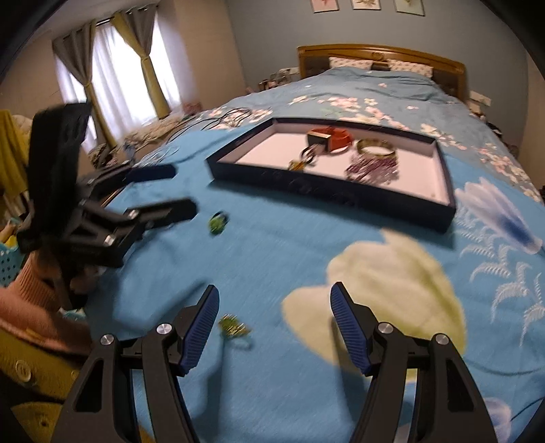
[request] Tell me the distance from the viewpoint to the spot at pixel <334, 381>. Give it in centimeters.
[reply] Estimated at 9.7 cm.
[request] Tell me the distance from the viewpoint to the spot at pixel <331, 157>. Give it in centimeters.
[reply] Estimated at 26.9 cm.
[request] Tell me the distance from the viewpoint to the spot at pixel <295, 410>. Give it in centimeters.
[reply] Estimated at 8.9 cm.
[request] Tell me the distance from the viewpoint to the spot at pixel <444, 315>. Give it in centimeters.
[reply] Estimated at 10.3 cm.
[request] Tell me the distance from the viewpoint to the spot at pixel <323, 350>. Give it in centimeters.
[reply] Estimated at 11.3 cm.
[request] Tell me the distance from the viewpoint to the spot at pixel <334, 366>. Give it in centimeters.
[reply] Estimated at 10.4 cm.
